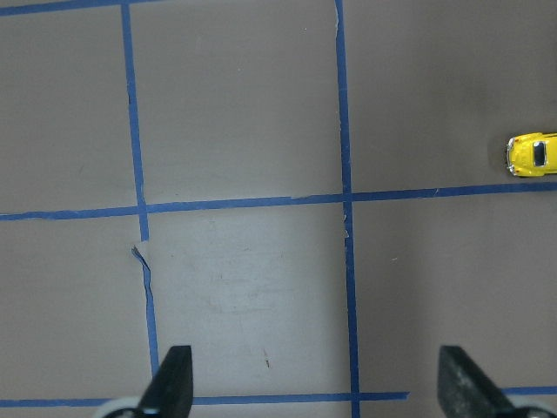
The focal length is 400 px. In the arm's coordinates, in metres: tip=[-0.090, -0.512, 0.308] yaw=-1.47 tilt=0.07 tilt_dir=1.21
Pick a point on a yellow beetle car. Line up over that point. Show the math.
Yellow beetle car: at (531, 151)
Spot straight below the gripper: (307, 238)
Offset right in the image ≈ 0.237 m
Offset up in the image ≈ 0.096 m
Image right, in the arm's axes = (cos(yaw), sin(yaw)) = (cos(-1.47), sin(-1.47)) = (0.101, -0.995)
Image up, in the arm's axes = (-sin(yaw), cos(yaw)) = (0.995, 0.101)
Move = offset right × image right + offset up × image up = 0.237 × (0.101, -0.995) + 0.096 × (0.995, 0.101) = (0.119, -0.226) m
Target = tip + move = (-0.090, -0.512) + (0.119, -0.226) = (0.029, -0.738) m
Length of the move = √(0.119² + (-0.226)²) = 0.255 m
Lined up before moving (within 0.02 m)? 0.255 ≥ 0.02, so no
